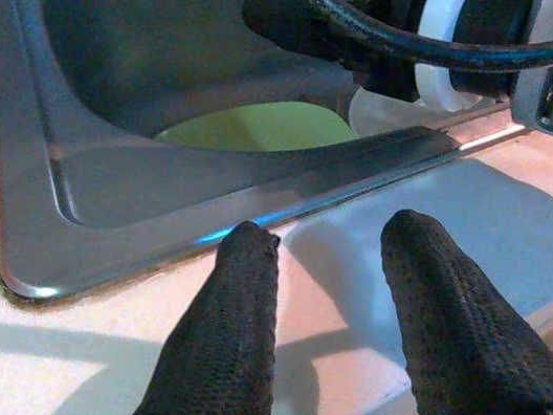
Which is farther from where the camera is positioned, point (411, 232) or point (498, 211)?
point (498, 211)

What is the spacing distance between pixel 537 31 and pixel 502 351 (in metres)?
0.111

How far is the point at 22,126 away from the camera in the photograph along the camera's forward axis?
7.32 inches

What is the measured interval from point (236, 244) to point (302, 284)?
0.047 m

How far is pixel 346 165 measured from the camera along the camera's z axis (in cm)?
17.0

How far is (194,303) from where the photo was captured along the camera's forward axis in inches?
2.89

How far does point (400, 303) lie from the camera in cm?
8.4

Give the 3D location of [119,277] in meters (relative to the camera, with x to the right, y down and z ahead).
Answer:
(-0.045, 0.020, 0.125)

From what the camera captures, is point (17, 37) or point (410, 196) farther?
point (17, 37)

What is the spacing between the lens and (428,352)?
0.068 metres

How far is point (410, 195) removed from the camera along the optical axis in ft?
0.534

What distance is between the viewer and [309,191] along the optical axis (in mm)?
159

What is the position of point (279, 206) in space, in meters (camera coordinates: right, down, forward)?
(0.001, 0.000, 0.152)

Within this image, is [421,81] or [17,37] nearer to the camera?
[421,81]

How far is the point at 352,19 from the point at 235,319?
72 mm

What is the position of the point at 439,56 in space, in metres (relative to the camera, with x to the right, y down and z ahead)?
(0.037, -0.035, 0.095)

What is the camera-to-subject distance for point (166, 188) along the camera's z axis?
15.9 cm

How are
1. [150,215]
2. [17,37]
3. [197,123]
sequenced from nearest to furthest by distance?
[150,215], [17,37], [197,123]

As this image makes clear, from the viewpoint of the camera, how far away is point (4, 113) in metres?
0.193

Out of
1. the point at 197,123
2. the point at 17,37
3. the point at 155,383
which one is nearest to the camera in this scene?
the point at 155,383

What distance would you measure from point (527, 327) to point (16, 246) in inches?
5.40

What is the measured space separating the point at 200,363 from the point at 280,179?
108 millimetres

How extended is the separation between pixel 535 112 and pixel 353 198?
0.068 metres
